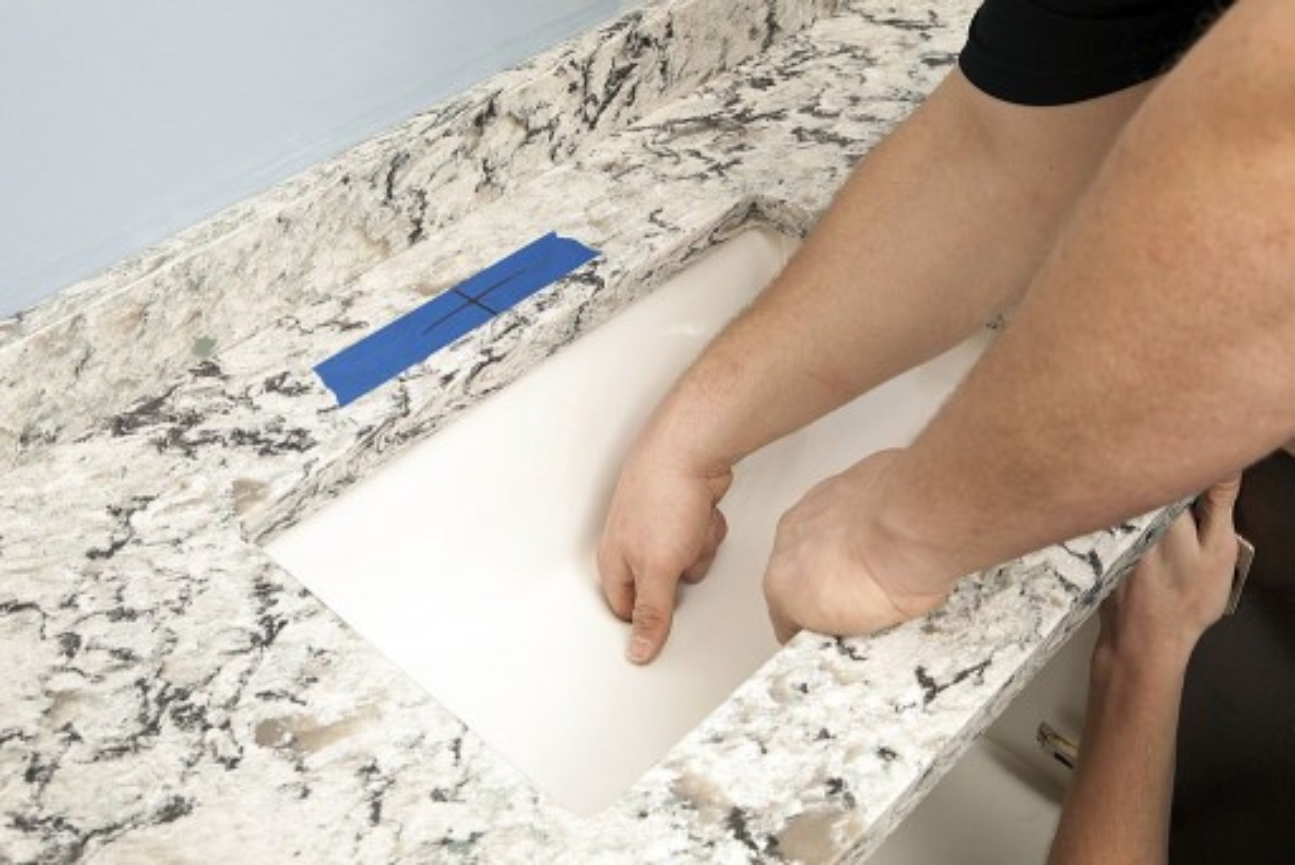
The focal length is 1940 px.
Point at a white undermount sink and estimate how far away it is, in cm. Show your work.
Location: (534, 542)
Opposite edges: (398, 663), (982, 337)
Size in the image = √((982 − 398)² + (663 − 337)²) = 669 px
True size ≈ 35.7 cm
Depth = focal length × true size ÷ size in the image = 1940 × 35.7 ÷ 669 = 103.5 cm
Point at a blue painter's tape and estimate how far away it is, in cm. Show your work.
Location: (448, 317)
Opposite edges: (327, 385), (583, 244)
Size in the image = √((583 − 327)² + (385 − 244)²) = 292 px
True size ≈ 15.2 cm
Depth = focal length × true size ÷ size in the image = 1940 × 15.2 ÷ 292 = 101.0 cm
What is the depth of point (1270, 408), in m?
0.717
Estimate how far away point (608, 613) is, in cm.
107.1
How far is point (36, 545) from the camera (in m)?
0.901
